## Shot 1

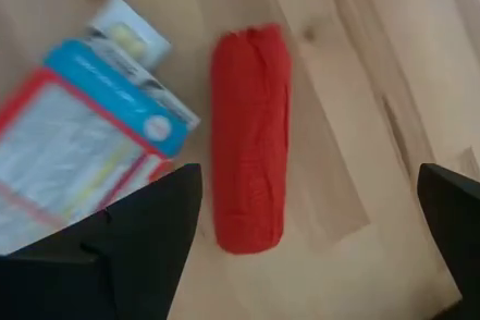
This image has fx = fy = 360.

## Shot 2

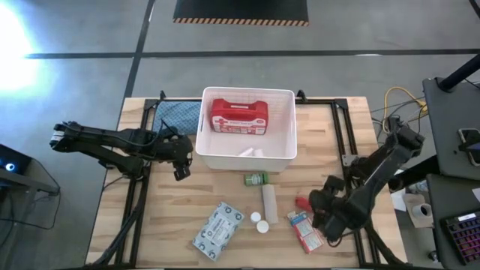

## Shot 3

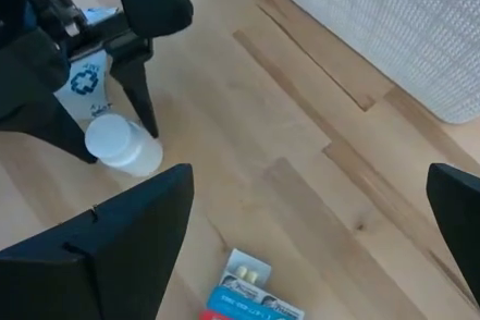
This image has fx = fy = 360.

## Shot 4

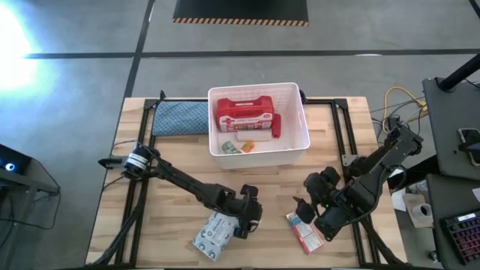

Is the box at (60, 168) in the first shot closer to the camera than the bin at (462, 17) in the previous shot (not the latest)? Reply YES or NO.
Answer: YES
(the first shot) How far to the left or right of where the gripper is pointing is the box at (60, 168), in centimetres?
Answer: left 11.3 centimetres
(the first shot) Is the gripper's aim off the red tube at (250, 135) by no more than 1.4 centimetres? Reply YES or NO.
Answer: NO
